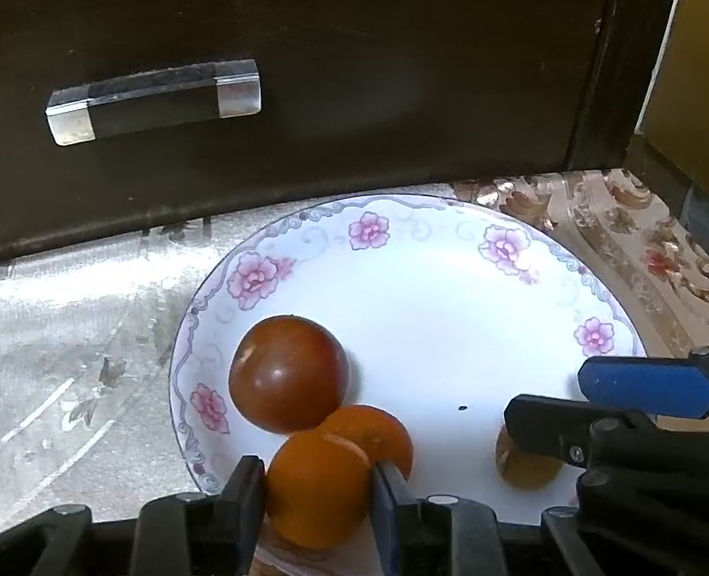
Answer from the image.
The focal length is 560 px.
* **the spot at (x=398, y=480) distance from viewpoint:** 12.4 cm
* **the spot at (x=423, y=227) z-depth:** 25.6 cm
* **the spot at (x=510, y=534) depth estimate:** 9.2 cm
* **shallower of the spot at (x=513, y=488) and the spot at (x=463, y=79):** the spot at (x=513, y=488)
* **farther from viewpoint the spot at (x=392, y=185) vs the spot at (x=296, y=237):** the spot at (x=392, y=185)
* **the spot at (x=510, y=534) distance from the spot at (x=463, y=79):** 22.2 cm
